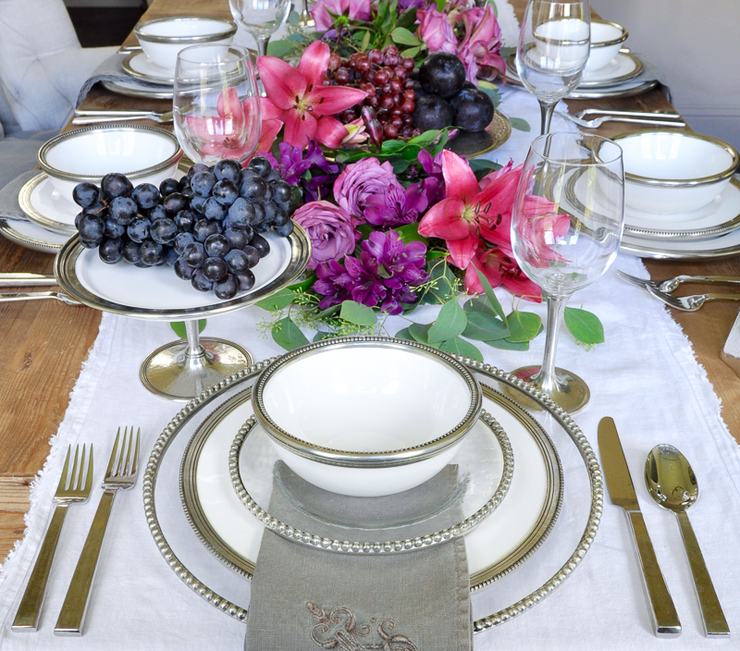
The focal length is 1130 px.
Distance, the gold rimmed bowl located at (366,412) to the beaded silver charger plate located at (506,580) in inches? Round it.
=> 6 inches
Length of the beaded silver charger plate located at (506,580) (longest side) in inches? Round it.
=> 12 inches
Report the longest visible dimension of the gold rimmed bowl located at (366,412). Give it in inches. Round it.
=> 6 inches
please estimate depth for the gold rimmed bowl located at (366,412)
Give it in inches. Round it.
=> 32 inches
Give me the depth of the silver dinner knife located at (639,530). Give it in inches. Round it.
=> 31 inches
